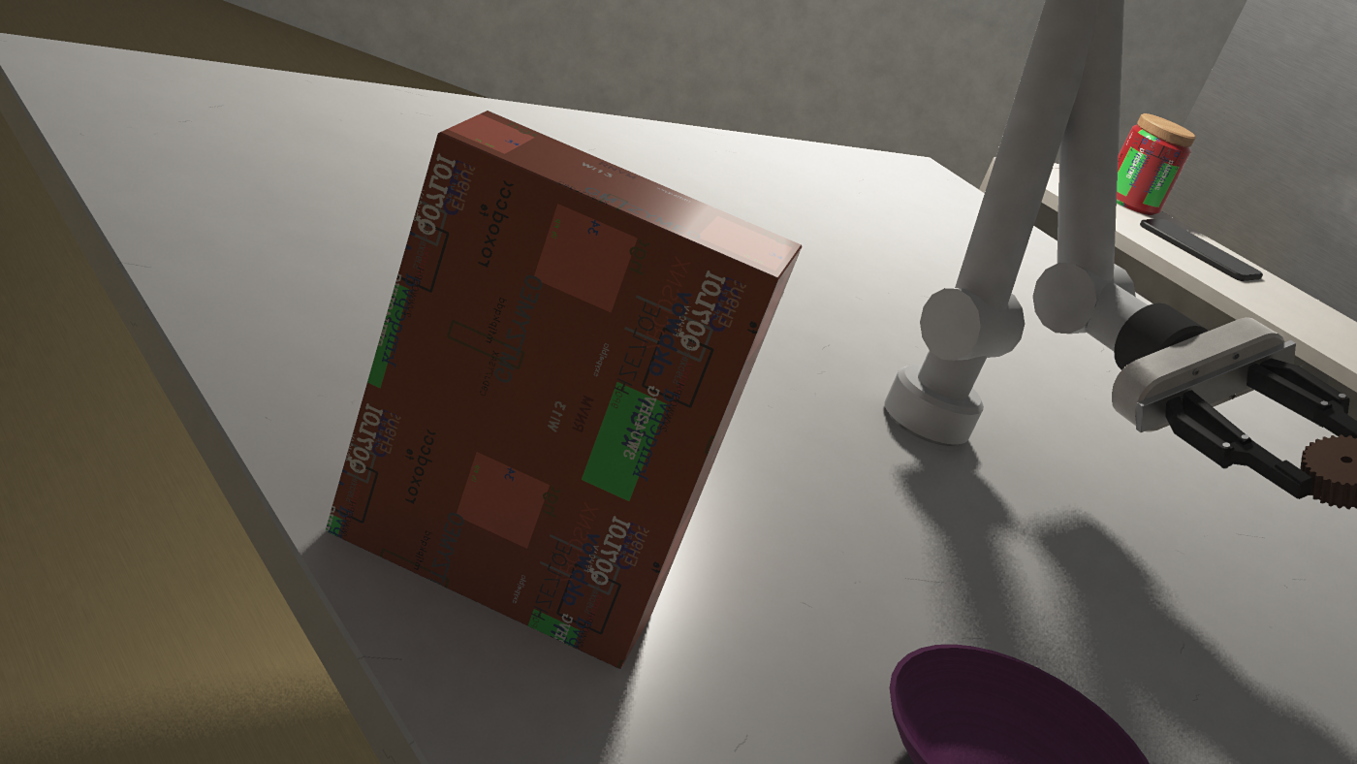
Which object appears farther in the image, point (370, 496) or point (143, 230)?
point (143, 230)

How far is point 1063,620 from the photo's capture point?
3.109 feet

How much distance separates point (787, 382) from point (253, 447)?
1.497 feet

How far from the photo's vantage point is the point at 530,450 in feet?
2.340

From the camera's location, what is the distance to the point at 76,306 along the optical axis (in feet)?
7.456

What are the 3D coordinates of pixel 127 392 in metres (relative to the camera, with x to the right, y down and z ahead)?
(-0.792, 0.015, 2.114)

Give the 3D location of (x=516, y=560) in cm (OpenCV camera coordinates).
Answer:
(-8.1, 9.0, 73.7)

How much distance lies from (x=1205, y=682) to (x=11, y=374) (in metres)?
1.700

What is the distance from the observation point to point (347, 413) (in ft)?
2.863

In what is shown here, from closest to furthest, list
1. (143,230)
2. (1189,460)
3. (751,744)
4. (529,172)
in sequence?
(529,172), (751,744), (143,230), (1189,460)

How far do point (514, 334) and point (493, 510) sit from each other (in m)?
0.094

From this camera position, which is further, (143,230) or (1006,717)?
(143,230)

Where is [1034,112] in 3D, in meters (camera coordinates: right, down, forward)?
(0.253, -0.191, 1.046)

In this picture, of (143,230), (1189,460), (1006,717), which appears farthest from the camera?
(1189,460)

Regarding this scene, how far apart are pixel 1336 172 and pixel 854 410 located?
1344mm

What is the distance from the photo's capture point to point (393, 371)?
71.8 centimetres

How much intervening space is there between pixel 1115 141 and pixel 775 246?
48.1 cm

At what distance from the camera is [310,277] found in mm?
1014

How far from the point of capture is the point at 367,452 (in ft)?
2.421

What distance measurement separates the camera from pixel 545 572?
2.411ft

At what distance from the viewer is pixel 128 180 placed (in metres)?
1.051

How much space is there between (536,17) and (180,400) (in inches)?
123.37
